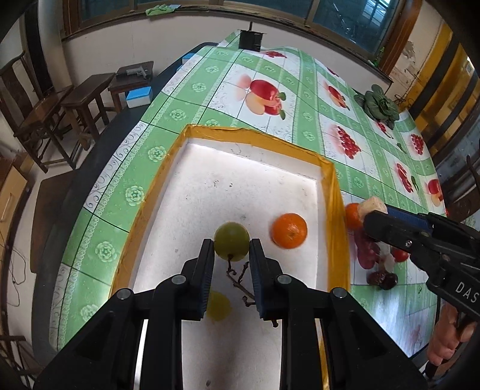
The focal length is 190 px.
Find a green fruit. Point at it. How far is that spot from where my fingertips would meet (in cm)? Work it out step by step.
Where the fingertips would meet: pixel (230, 244), depth ≈ 13.1 cm
Green fruit: pixel (230, 238), depth ≈ 12.0 cm
Forward = object depth - fingertip depth = 12.0 - 13.1 = -1.1 cm
Right of the fingertips ≈ 0.0 cm
Down from the fingertips ≈ -0.7 cm
Straight-line distance = sqrt(forward^2 + right^2 + down^2) = sqrt((-1.1)^2 + 0.0^2 + (-0.7)^2) = 1.3 cm
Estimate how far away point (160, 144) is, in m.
0.210
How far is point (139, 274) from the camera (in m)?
0.145
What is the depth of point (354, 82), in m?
0.952
